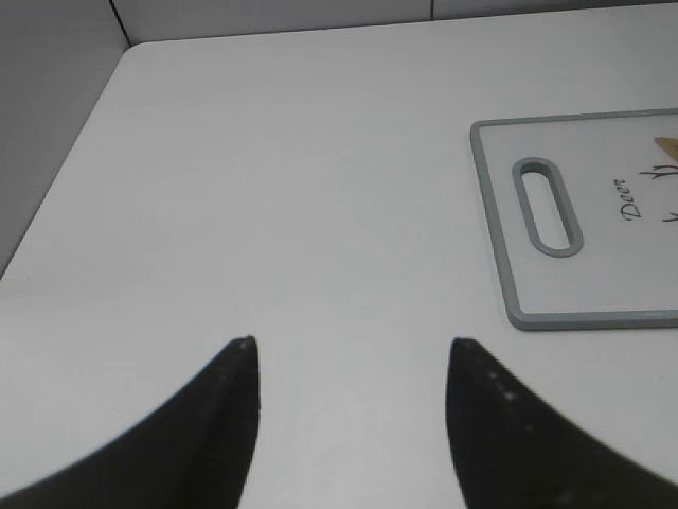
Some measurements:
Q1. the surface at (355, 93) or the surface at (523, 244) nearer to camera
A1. Going with the surface at (523, 244).

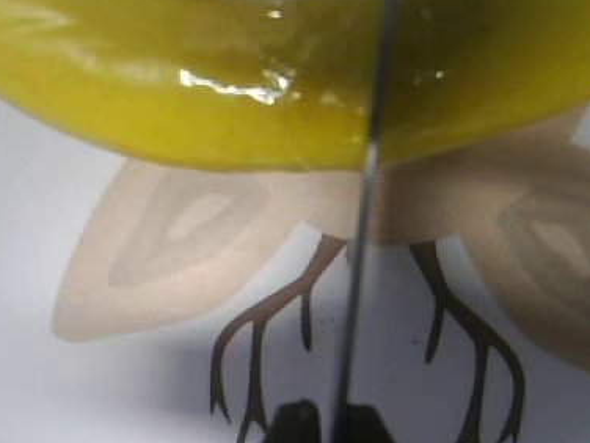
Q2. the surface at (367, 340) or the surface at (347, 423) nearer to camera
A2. Going with the surface at (347, 423).

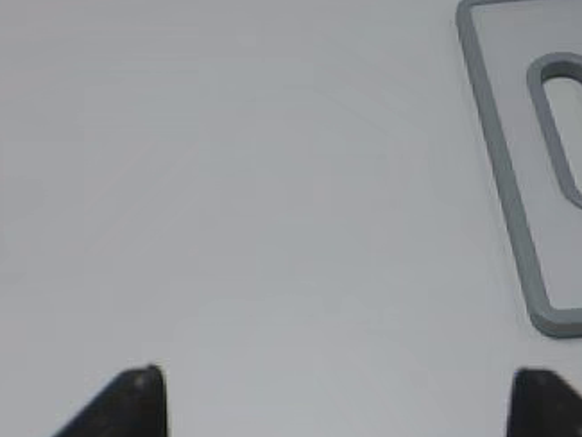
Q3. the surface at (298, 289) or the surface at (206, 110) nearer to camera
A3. Going with the surface at (298, 289).

